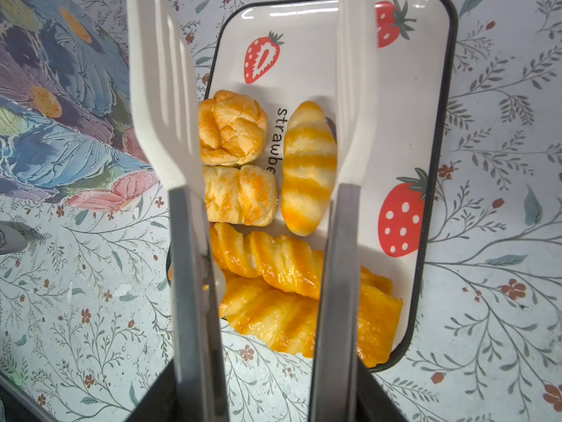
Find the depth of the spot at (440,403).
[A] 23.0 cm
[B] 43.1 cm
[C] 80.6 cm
A
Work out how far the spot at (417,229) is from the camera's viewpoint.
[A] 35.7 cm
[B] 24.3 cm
B
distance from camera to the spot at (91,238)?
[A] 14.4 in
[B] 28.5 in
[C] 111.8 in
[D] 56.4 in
A
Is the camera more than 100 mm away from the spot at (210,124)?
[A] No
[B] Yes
B
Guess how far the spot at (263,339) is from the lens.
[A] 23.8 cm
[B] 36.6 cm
A
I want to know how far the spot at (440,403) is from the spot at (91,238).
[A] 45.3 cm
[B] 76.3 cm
A
